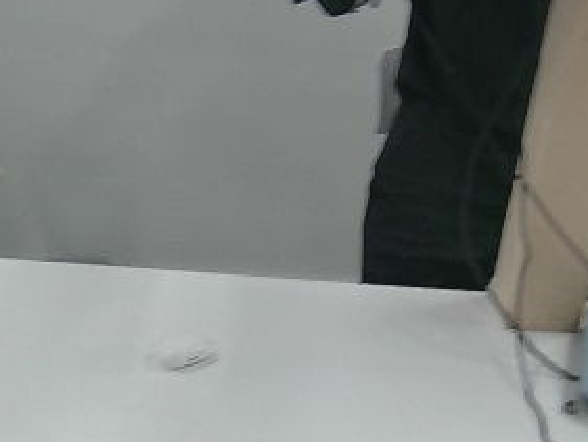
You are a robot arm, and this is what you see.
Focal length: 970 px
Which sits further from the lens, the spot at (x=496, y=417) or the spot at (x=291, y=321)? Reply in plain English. Ranking the spot at (x=291, y=321) and the spot at (x=496, y=417) by depth, the farther comes out as the spot at (x=291, y=321).
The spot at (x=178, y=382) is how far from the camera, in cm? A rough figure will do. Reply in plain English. Looking through the camera, the spot at (x=178, y=382) is about 104 cm away.
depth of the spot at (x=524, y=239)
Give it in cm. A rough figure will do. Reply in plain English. The distance between the lens and the spot at (x=524, y=239) is 115 cm.
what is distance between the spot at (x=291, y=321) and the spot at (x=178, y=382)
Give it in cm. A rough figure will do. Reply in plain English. From the spot at (x=291, y=321) to the spot at (x=178, y=382) it is 19 cm.
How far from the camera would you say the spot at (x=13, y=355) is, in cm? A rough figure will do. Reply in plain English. From where the picture was taken, the spot at (x=13, y=355) is about 108 cm away.
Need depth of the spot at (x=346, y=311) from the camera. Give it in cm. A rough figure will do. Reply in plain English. The distance from the camera to the spot at (x=346, y=311) comes out to 121 cm.
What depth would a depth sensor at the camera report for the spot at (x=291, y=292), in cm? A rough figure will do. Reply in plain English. The depth at the spot at (x=291, y=292) is 125 cm.
